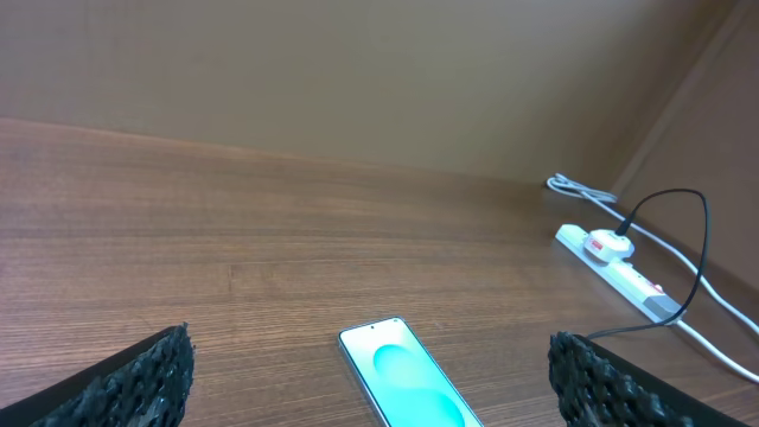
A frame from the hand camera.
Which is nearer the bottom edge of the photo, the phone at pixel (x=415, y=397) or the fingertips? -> The phone at pixel (x=415, y=397) is nearer the bottom of the photo than the fingertips.
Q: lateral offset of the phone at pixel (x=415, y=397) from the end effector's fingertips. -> About 2.8 centimeters right.
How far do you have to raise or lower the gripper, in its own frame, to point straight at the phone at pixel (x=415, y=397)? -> The gripper should go 18.1 centimeters down.
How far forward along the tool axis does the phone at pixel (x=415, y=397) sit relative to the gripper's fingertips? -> Looks like 12.9 centimeters.
